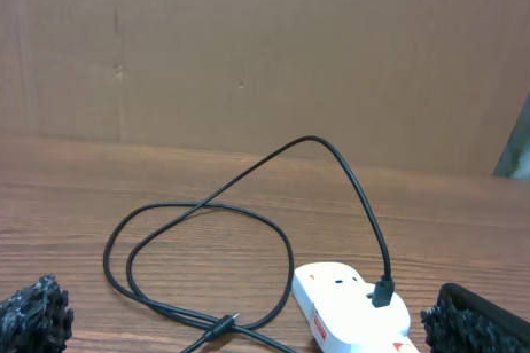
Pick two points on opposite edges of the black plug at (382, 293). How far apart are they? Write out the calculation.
Real span ≈ 2.2 cm
Edge pixels: (379, 307), (387, 278)
Span in pixels = √((387 - 379)² + (307 - 278)²) = 30 px
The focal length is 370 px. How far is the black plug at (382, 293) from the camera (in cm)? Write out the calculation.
Distance from the camera = focal length × real span / span in pixels = 370 × 2.2 / 30 = 27.1 cm
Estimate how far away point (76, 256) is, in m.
0.363
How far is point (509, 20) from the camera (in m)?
0.560
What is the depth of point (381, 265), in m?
0.401
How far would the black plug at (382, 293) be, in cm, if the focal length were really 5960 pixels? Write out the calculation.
Distance from the camera = focal length × real span / span in pixels = 5960 × 2.2 / 30 = 437.1 cm
